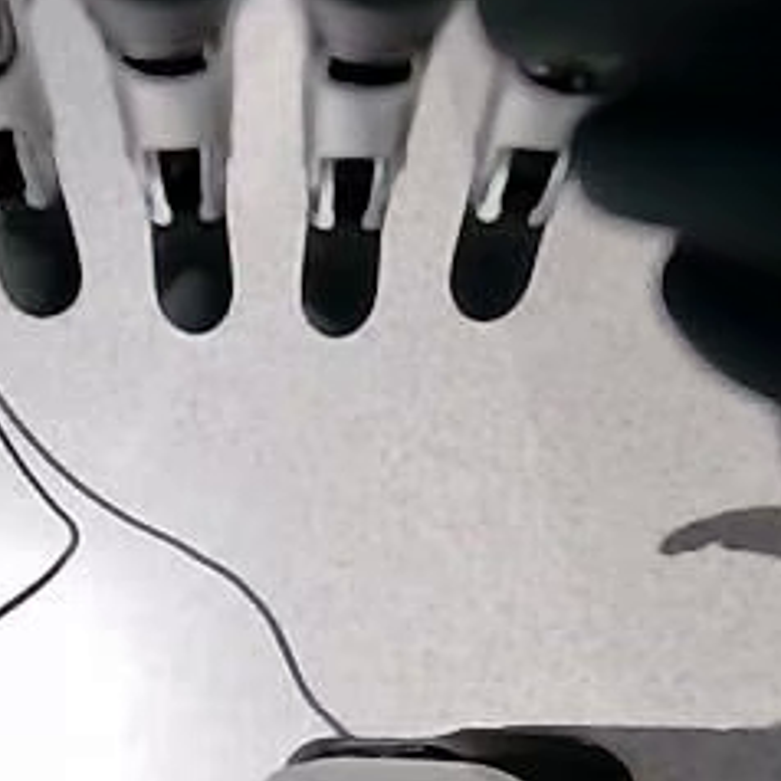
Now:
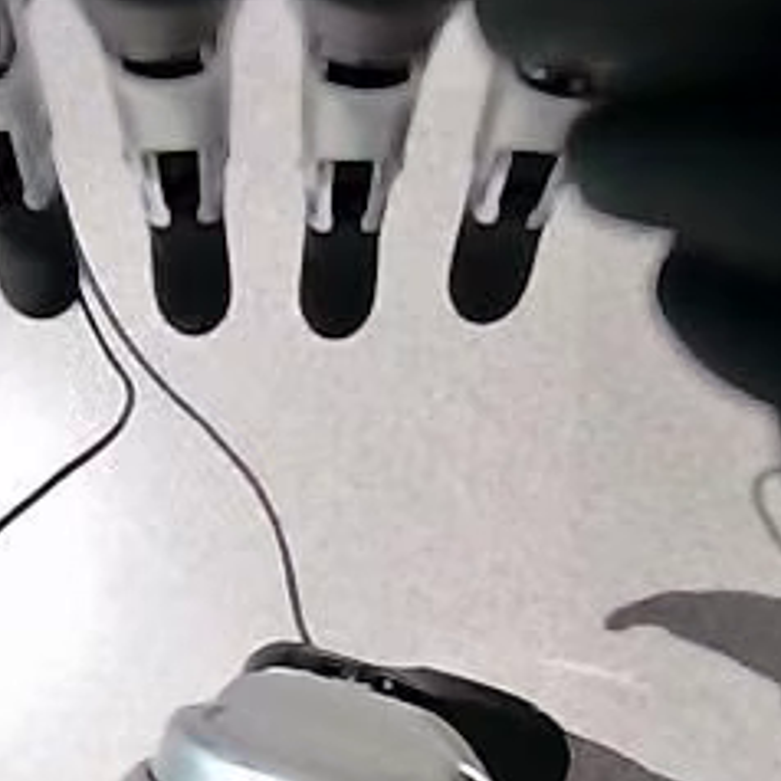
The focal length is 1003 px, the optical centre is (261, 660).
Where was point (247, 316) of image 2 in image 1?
[186, 431]
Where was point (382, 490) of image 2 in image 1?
[366, 562]
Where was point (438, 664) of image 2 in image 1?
[472, 721]
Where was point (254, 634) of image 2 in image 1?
[282, 742]
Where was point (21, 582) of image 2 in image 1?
[36, 753]
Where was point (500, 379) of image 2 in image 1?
[449, 422]
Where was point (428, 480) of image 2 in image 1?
[408, 540]
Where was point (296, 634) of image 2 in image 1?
[325, 730]
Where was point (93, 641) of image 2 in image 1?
out of view
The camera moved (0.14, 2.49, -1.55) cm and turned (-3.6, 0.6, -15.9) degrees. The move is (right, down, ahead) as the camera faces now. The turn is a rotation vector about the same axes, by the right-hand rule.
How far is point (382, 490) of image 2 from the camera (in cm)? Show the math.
Same point in image 1: (366, 562)
Lens distortion: small
Corrected for the turn = (366, 562) rotated by (3.6, -0.6, 15.9) degrees = (388, 530)
Disparity in y = 530 - 490 = 40 px
Pixels from centre = 530 - 660 = -130 px
Depth = (focal length * move down - pixels from centre * move ahead) / disparity = (1003 * 2.49 - (-130) * (-1.55)) / 40 = (2497.47 - 201.5) / 40 = 2295.97 / 40 = 57.4 cm
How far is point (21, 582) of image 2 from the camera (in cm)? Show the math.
Same point in image 1: (36, 753)
Lens distortion: small
Corrected for the turn = (36, 753) rotated by (3.6, -0.6, 15.9) degrees = (17, 624)
Disparity in y = 624 - 582 = 42 px
Pixels from centre = 624 - 660 = -36 px
Depth = (focal length * move down - pixels from centre * move ahead) / disparity = (1003 * 2.49 - (-36) * (-1.55)) / 42 = (2497.47 - 55.8) / 42 = 2441.67 / 42 = 58.1 cm
